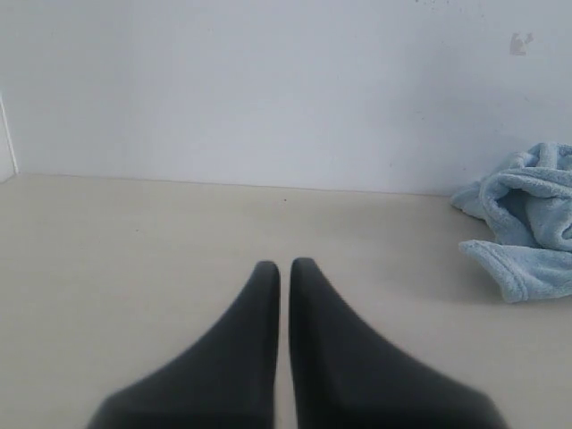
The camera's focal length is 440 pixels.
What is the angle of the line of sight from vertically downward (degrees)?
62
